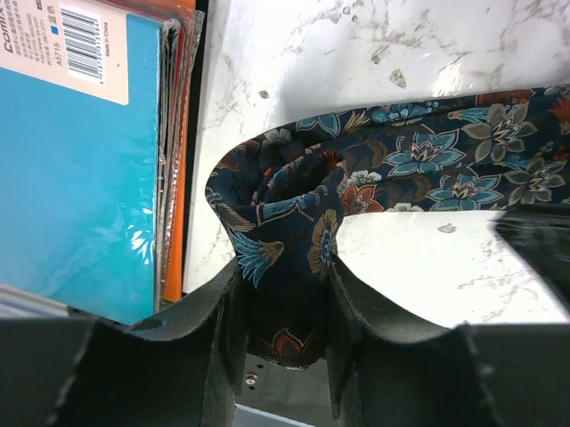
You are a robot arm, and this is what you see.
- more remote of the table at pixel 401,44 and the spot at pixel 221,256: The spot at pixel 221,256
